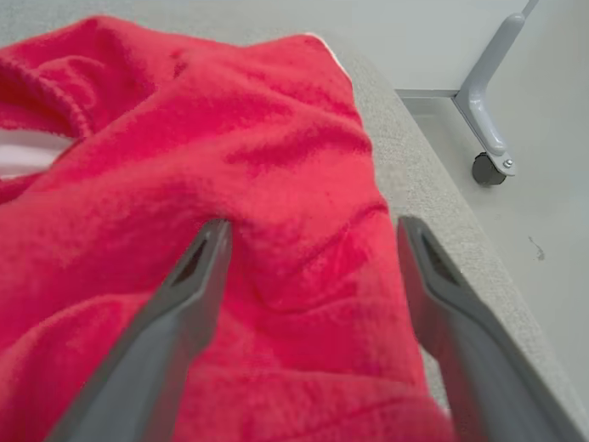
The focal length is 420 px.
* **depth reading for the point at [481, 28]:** 687 mm.
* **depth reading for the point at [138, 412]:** 65 mm.
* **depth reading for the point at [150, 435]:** 67 mm.
